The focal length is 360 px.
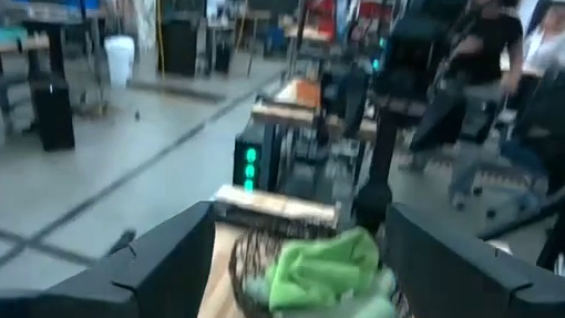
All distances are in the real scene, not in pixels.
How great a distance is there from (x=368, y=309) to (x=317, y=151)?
7.825 feet

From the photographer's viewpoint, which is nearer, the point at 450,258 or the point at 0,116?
the point at 450,258

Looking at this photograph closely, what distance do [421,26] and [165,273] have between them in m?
0.42

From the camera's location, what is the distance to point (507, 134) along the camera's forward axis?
117.02 inches

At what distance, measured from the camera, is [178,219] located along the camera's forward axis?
89mm

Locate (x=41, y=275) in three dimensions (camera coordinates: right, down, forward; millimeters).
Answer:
(-1262, 609, 1825)

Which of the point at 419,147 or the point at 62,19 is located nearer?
the point at 419,147

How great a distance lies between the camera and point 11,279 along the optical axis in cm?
177.1

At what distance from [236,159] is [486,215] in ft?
6.64

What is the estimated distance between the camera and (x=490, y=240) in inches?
29.04

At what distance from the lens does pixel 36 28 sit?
3596 millimetres

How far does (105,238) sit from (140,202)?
1.457 ft

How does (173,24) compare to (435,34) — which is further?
(173,24)

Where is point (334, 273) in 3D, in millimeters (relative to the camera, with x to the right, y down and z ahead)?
(80, 179, 566)

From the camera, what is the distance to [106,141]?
3500 mm

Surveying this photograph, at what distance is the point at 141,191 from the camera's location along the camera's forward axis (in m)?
2.71

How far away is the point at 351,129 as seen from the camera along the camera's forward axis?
39.4 centimetres

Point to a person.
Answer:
(486, 39)
